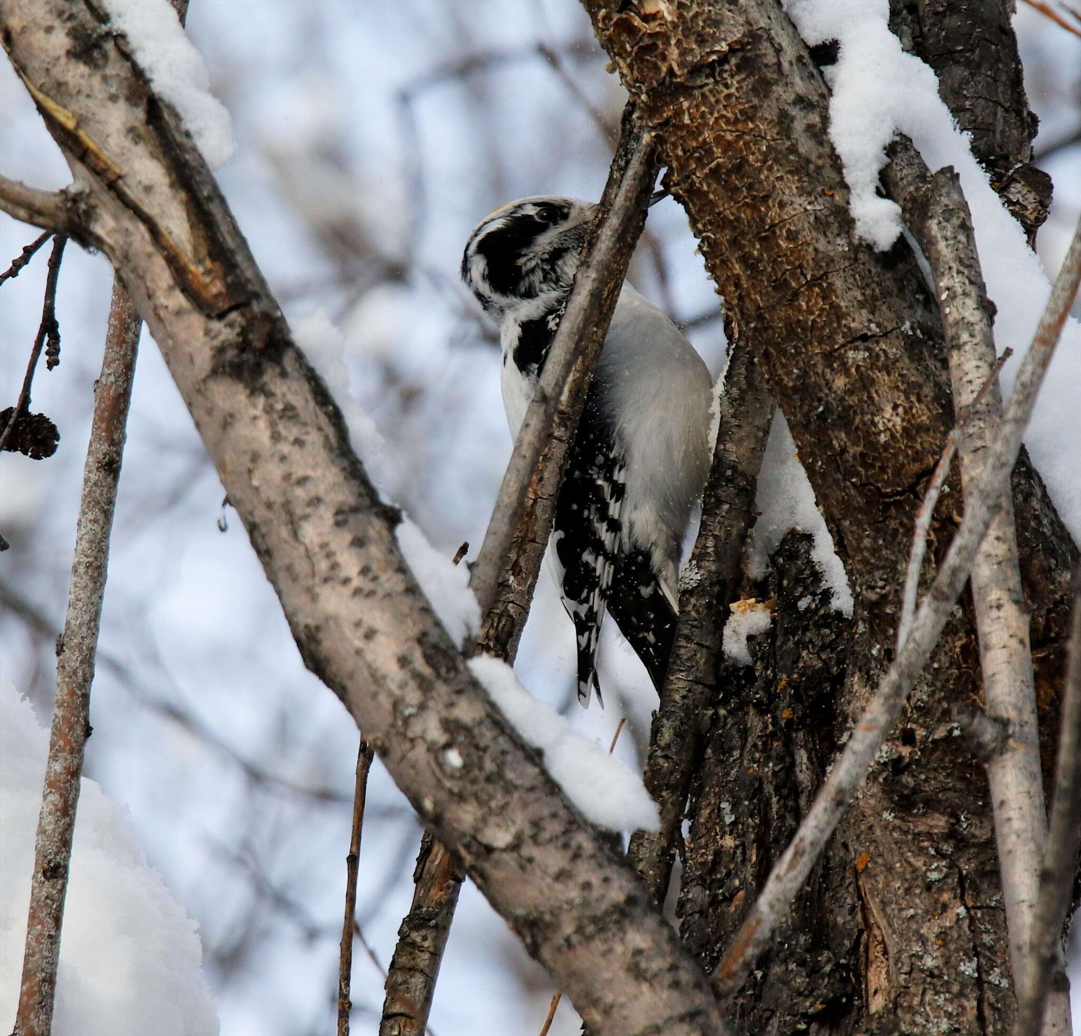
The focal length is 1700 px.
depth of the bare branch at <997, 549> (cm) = 59
